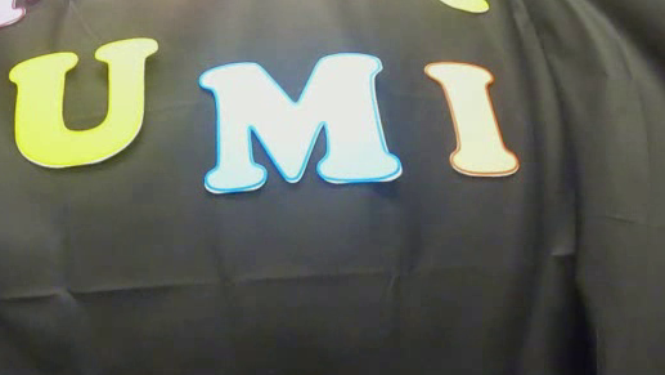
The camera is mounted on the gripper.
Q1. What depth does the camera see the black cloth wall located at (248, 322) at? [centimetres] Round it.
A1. About 68 cm.

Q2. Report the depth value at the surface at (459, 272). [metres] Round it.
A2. I'd say 0.76 m.

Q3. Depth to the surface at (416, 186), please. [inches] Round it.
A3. Roughly 31 in.

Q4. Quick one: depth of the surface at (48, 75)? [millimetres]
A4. Somewhere near 719 mm.

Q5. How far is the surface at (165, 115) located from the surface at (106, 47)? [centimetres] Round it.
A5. It comes to 25 cm.

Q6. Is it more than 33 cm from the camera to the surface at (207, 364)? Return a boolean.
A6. True

